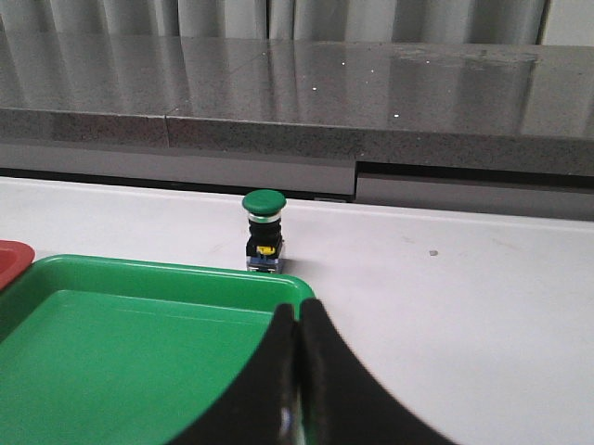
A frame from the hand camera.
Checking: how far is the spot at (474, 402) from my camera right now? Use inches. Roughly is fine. approx. 12 in
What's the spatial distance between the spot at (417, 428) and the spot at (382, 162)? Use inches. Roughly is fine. approx. 18 in
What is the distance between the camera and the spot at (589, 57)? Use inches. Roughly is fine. approx. 33 in
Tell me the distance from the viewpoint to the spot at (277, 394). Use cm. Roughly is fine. approx. 7 cm
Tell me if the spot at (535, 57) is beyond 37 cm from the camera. yes
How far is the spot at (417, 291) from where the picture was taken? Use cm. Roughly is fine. approx. 41 cm
